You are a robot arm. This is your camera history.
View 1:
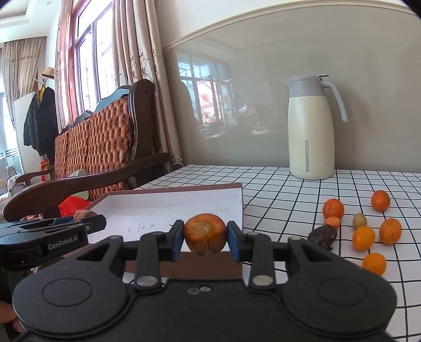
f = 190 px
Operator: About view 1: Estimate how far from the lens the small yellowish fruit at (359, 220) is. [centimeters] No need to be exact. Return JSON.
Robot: {"value_cm": 22}
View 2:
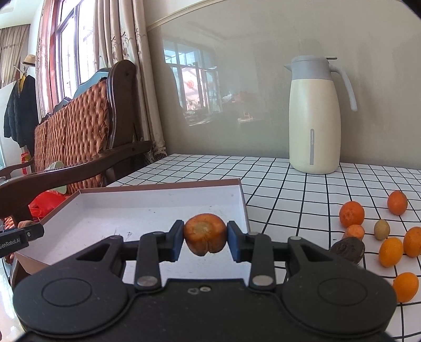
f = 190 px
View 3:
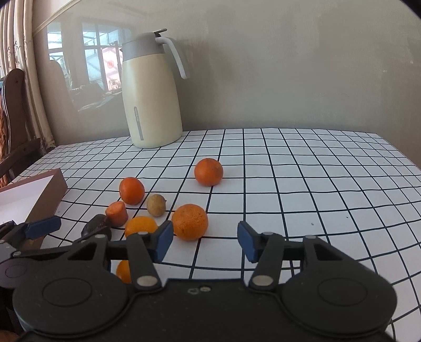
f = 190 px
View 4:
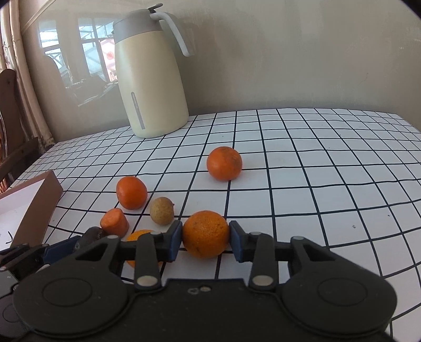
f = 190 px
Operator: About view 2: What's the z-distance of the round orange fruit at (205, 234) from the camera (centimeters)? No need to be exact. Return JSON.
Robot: {"value_cm": 12}
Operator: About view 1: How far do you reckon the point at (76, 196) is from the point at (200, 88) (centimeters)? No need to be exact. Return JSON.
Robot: {"value_cm": 75}
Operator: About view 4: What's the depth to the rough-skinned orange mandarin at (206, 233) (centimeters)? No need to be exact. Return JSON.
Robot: {"value_cm": 12}
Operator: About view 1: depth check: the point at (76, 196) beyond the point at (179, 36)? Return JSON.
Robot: {"value": true}
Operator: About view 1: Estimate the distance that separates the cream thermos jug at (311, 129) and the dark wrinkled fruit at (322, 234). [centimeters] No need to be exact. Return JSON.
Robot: {"value_cm": 30}
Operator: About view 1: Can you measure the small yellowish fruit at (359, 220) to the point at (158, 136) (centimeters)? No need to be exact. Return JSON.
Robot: {"value_cm": 78}
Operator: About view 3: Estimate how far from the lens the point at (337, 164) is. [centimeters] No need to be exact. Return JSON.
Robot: {"value_cm": 30}
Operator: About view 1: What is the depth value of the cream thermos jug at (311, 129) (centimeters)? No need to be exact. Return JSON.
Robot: {"value_cm": 42}
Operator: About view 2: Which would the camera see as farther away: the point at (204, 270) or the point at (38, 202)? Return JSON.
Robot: {"value": "point at (38, 202)"}
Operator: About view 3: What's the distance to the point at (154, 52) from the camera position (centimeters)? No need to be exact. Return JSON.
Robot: {"value_cm": 35}
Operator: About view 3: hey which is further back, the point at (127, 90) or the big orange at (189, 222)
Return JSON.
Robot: {"value": "point at (127, 90)"}
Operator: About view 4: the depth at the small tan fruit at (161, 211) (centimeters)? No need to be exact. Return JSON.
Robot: {"value_cm": 18}
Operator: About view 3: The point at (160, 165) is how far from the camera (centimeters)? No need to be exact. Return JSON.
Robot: {"value_cm": 36}
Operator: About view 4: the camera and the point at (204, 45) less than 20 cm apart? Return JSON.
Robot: {"value": false}
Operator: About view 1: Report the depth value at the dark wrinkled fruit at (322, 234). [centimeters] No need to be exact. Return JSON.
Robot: {"value_cm": 21}
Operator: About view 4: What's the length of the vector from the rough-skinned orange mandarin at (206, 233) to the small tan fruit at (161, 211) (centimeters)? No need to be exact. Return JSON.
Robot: {"value_cm": 7}
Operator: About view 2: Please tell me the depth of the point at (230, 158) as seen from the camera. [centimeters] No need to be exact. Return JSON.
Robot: {"value_cm": 59}
